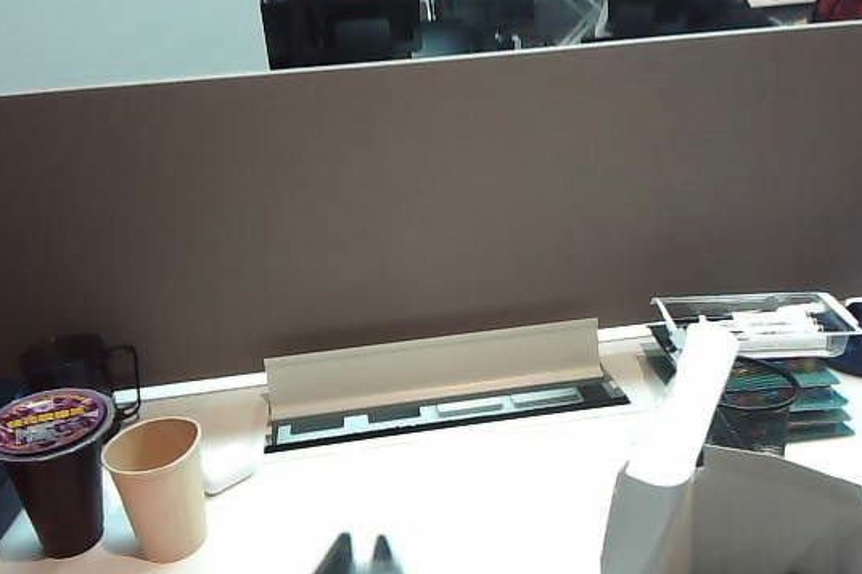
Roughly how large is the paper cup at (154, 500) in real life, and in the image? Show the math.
Actual size: about 11.0 cm
Edge pixels: (150, 420), (158, 562)
Apparent size = sqrt((158 - 150)^2 + (562 - 420)^2) = 142 px
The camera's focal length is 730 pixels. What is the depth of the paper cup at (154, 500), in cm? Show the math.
Distance from the camera = focal length * actual size / apparent size = 730 * 11.0 / 142 = 56.5 cm
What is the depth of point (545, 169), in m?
0.78
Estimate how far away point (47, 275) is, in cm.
75.0
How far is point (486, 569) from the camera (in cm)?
55.2
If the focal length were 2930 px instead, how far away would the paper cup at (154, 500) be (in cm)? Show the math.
Distance from the camera = focal length * actual size / apparent size = 2930 * 11.0 / 142 = 227.0 cm
